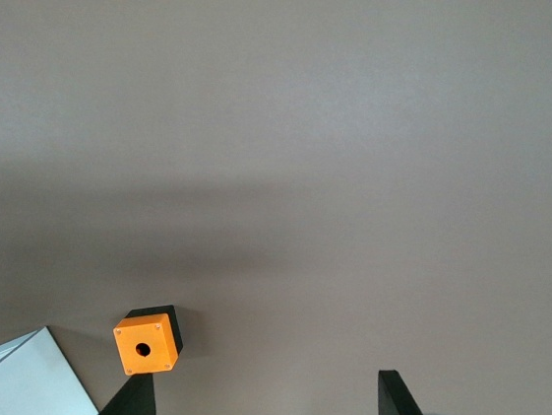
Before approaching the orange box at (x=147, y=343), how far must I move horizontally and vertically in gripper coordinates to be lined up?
Left 19.6 centimeters / down 13.7 centimeters.
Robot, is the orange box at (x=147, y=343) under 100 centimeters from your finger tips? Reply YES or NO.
YES.
